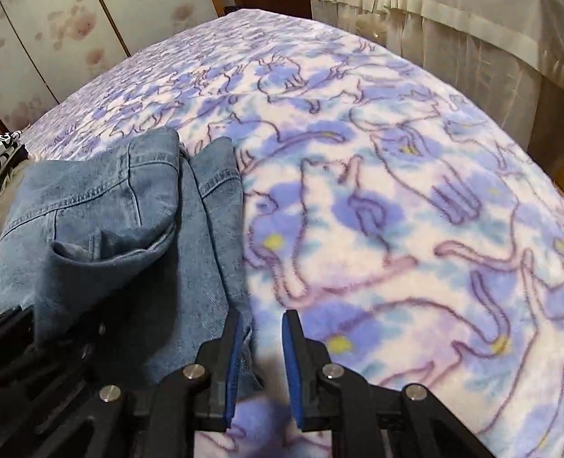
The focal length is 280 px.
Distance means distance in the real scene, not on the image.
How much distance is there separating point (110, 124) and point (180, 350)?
0.461 meters

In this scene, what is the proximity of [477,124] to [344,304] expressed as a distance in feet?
0.777

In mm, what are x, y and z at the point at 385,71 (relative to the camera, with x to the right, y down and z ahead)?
(136, -204, 296)

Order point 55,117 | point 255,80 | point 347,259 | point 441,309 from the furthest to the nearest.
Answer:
1. point 55,117
2. point 255,80
3. point 347,259
4. point 441,309

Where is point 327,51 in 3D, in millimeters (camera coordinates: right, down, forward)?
(75, -276, 361)

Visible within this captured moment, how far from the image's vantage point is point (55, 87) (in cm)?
138.2

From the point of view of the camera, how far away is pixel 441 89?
0.851ft

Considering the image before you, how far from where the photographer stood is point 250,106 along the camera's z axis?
0.288 m

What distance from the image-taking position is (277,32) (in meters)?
0.499

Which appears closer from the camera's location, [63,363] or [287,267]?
[63,363]

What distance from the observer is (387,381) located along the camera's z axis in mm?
119

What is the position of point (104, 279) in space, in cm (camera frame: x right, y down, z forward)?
(-9.2, 2.5, 12.2)

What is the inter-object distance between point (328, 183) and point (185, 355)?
0.500ft

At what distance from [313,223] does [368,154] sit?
80 mm

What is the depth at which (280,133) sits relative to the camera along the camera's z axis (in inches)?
9.78

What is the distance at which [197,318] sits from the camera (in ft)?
0.485

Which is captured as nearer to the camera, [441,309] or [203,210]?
[441,309]

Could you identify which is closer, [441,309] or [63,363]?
[63,363]

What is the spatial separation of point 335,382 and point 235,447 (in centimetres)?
9.7

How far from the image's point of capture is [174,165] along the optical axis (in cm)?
22.1

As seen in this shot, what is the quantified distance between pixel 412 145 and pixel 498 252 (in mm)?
115

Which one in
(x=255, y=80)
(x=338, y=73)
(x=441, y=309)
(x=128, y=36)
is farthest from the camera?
(x=128, y=36)

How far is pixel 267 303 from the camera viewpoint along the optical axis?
0.163m
